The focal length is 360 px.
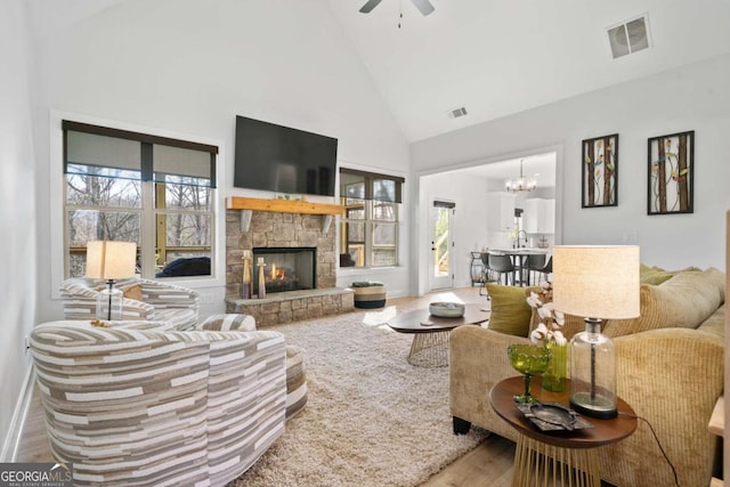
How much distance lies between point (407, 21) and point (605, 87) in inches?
104

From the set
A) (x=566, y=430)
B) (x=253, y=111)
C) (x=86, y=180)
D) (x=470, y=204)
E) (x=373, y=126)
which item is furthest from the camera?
(x=470, y=204)

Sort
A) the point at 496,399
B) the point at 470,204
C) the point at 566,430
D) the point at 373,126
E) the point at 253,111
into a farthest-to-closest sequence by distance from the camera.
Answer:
the point at 470,204 > the point at 373,126 > the point at 253,111 > the point at 496,399 > the point at 566,430

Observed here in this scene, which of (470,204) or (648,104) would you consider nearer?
(648,104)

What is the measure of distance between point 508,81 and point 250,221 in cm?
402

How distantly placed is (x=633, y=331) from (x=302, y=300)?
4002mm

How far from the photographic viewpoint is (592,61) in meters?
4.29

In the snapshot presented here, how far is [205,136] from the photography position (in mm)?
4512

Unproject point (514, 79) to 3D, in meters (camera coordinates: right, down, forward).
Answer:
(2.04, -2.24, 4.90)

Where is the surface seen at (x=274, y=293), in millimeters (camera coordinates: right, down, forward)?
(-1301, 720, 5168)

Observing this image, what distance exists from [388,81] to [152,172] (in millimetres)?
3860

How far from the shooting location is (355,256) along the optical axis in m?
6.40

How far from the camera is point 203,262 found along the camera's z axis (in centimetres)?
464

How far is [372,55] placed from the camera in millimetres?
5734

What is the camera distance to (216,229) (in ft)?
15.3

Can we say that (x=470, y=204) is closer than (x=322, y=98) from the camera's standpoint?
No

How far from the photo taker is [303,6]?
5.21 metres

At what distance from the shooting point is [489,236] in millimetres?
9383

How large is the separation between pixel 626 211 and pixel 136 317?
204 inches

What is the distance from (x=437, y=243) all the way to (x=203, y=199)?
5.06 metres

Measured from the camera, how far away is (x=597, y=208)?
4559mm

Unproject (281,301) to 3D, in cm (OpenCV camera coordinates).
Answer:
(-111, 77, 475)

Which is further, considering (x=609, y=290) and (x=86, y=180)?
(x=86, y=180)
